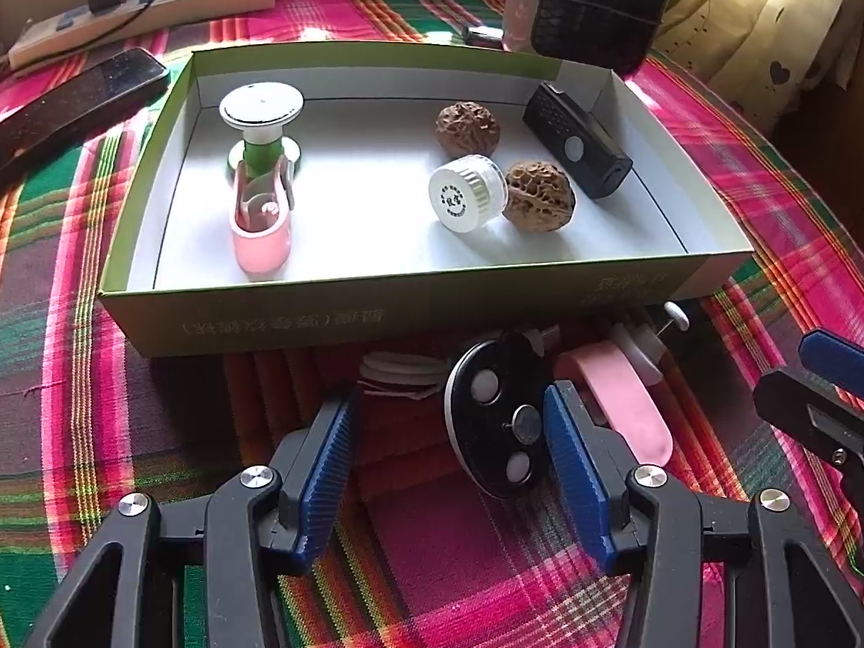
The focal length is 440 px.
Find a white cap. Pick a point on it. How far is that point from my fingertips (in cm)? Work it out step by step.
Where the fingertips would meet: pixel (449, 393), depth: about 13.1 cm
White cap: pixel (464, 189), depth: about 15.6 cm
Forward = object depth - fingertip depth = 15.6 - 13.1 = 2.5 cm
Right of the fingertips: about 0.5 cm
Down from the fingertips: about -6.7 cm
Total distance = sqrt(forward^2 + right^2 + down^2) = sqrt(2.5^2 + 0.5^2 + (-6.7)^2) = 7.2 cm
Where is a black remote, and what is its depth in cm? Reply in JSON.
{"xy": [567, 131], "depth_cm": 20.7}
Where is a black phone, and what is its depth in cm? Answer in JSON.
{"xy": [124, 82], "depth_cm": 18.6}
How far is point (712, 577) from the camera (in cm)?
10.7
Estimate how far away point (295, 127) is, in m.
0.194
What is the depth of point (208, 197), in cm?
15.8
